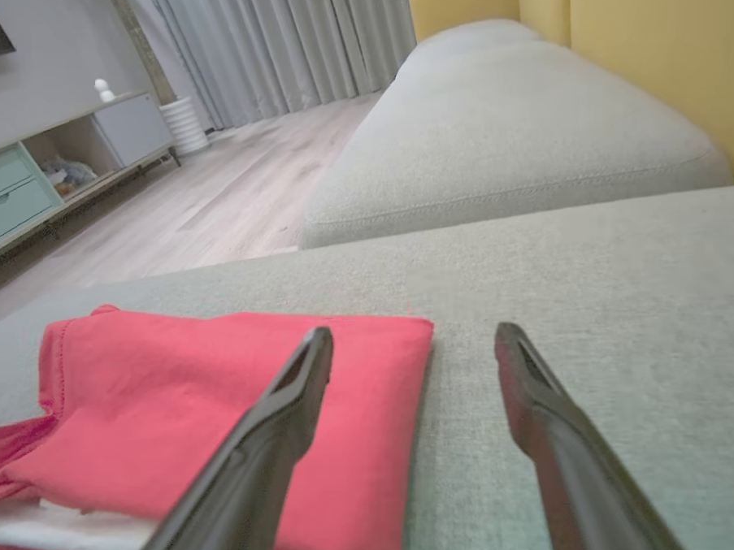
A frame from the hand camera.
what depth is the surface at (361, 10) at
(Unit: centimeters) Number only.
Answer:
313.6
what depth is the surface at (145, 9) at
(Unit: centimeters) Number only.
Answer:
330.1
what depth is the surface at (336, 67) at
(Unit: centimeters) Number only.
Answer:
338.4
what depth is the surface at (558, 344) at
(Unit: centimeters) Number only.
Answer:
18.5
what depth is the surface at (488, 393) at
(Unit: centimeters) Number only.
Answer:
17.2
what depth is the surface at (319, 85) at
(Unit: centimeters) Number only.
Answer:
348.3
